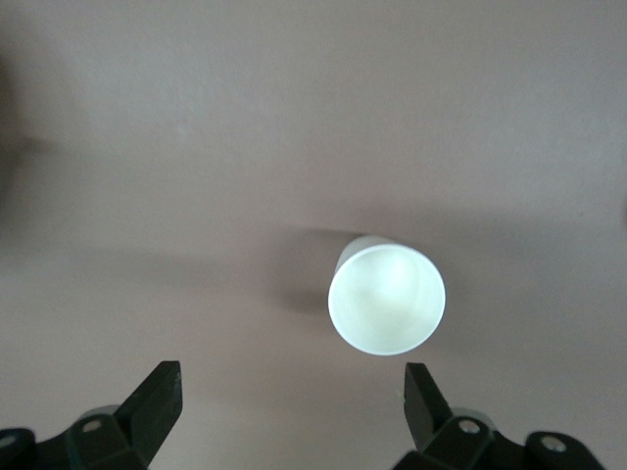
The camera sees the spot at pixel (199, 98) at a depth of 30.2 cm.
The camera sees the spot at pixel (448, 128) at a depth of 30.4 cm.
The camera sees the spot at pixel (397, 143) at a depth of 30.7 cm.
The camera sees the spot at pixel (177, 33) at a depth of 29.2 cm.
